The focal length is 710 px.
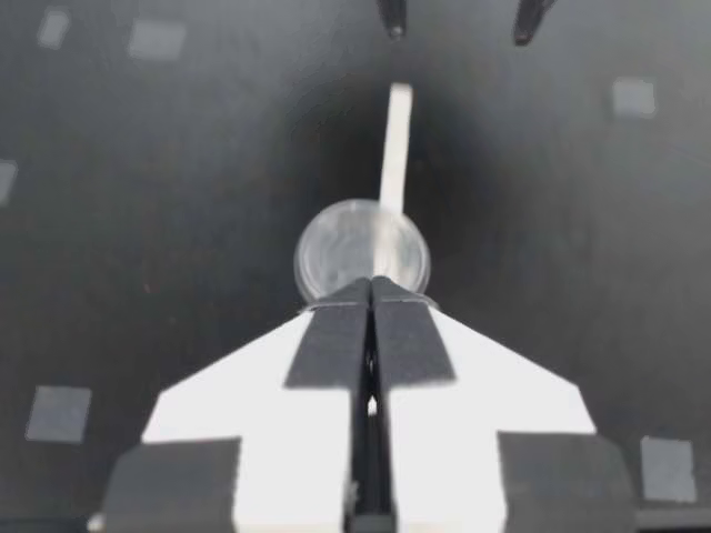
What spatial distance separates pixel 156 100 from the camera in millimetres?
295

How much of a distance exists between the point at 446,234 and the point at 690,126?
0.123m

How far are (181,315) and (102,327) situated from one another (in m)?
0.028

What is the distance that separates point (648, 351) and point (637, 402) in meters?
0.021

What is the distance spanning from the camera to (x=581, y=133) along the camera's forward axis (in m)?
0.303

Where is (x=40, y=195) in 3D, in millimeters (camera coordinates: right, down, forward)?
(-130, -26, 274)

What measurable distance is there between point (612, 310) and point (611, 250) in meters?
0.026

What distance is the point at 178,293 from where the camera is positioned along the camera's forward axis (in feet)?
0.859

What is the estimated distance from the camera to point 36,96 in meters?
0.292

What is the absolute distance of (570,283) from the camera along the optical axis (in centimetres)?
27.4

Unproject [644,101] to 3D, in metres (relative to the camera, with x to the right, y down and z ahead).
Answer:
(0.118, -0.071, 0.312)

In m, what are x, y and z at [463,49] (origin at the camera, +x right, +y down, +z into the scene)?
(0.039, -0.096, 0.319)

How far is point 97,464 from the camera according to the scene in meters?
0.236

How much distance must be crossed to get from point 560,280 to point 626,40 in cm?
12.9

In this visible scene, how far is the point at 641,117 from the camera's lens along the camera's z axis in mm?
308

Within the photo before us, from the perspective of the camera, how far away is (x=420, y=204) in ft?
0.929

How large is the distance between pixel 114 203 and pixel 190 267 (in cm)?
4.1

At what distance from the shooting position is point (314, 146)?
291mm
